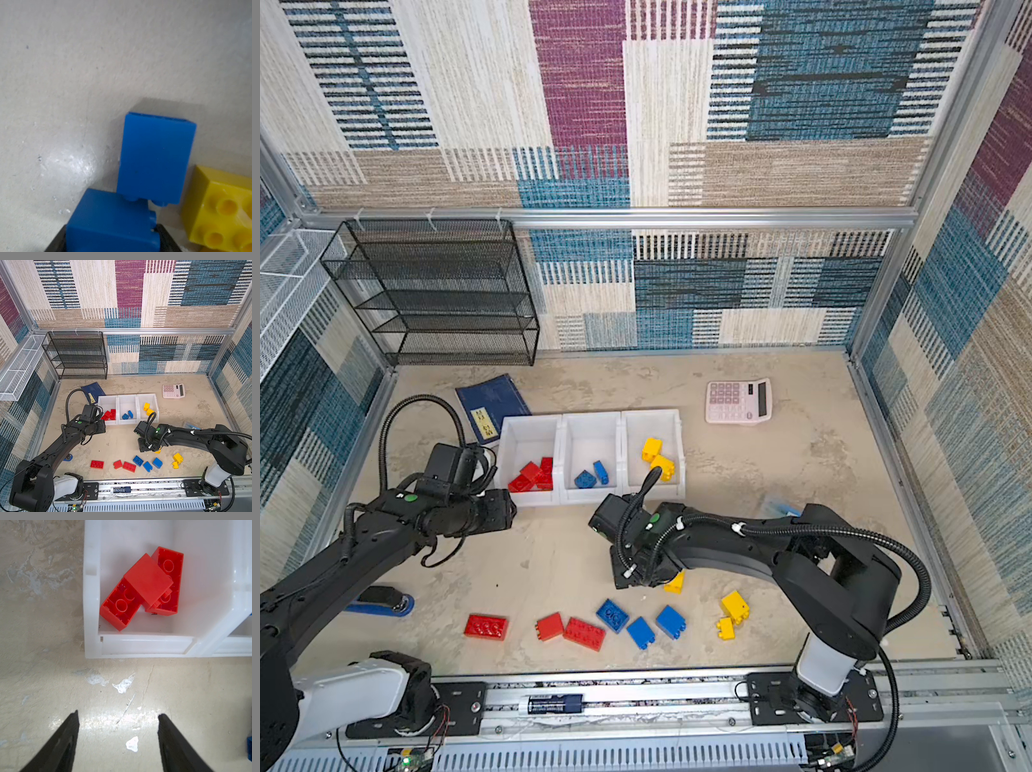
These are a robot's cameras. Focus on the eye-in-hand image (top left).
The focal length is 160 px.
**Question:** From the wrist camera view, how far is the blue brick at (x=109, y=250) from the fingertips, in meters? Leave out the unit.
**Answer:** 0.016

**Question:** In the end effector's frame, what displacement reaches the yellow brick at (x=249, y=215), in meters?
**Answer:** right 0.063 / up 0.026 / back 0.010

